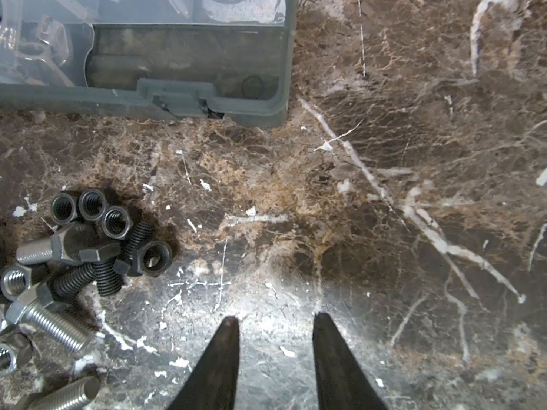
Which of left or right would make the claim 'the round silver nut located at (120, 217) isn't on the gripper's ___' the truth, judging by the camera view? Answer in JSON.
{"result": "right"}
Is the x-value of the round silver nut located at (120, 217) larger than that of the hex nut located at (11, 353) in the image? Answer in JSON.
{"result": "yes"}
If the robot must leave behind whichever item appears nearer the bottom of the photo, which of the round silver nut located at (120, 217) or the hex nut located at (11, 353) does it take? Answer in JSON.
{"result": "the round silver nut"}
